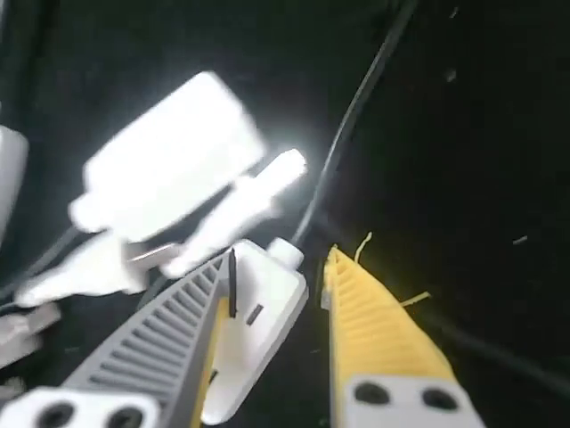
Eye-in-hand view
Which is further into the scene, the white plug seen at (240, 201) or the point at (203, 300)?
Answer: the white plug seen at (240, 201)
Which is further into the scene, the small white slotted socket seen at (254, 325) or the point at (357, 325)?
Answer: the small white slotted socket seen at (254, 325)
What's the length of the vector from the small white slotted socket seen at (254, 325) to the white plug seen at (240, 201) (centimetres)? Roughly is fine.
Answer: 4 centimetres
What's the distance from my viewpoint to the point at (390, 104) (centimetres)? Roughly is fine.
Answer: 14 centimetres
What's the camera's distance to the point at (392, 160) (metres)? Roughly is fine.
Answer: 0.14 metres
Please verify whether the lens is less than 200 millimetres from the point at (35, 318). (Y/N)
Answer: Y
